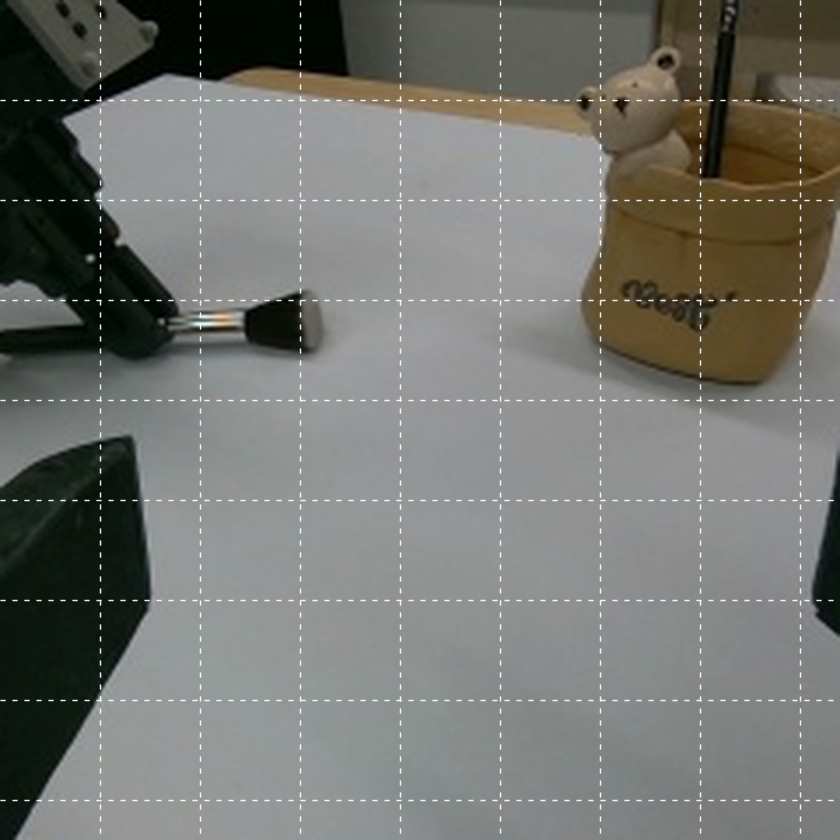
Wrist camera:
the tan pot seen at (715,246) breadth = 0.07 m
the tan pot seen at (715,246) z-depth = 0.24 m
